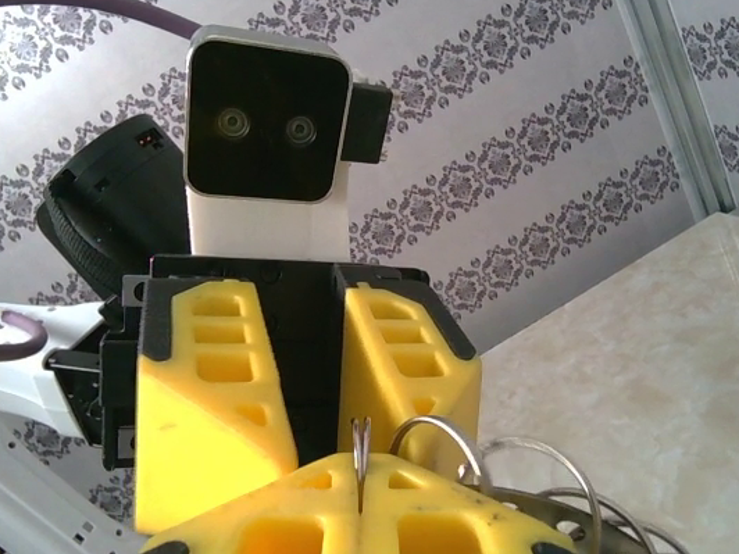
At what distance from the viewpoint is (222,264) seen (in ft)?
0.506

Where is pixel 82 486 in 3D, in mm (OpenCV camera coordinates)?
(-404, 295, 756)

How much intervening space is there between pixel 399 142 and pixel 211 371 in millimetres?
624

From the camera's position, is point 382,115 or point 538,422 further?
point 538,422

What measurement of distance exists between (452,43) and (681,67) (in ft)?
0.979

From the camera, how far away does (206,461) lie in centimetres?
9.4

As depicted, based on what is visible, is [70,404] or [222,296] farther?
[70,404]

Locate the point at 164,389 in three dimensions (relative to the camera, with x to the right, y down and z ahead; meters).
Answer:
(-0.037, 0.020, 0.098)

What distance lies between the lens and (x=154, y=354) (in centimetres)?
10.5

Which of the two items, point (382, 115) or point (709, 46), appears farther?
point (709, 46)

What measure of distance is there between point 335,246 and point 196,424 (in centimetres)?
8.8

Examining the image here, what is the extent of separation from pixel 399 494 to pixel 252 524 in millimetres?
20

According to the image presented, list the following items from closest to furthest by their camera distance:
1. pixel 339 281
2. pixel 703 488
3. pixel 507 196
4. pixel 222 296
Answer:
pixel 222 296, pixel 339 281, pixel 703 488, pixel 507 196

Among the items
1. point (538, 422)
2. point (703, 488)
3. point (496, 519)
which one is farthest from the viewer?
point (538, 422)

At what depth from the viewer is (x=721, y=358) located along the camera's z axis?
525 mm

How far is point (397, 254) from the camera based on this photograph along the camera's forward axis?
0.742 m

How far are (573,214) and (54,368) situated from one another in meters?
0.679

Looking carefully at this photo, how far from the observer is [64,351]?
0.271 meters

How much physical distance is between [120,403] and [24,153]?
0.605m

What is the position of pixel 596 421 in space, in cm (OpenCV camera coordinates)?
(22.4, 14.3, 54.1)

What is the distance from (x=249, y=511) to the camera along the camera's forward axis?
7.1 centimetres

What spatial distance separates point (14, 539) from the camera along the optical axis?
39.2 centimetres

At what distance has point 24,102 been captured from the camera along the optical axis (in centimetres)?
61.0
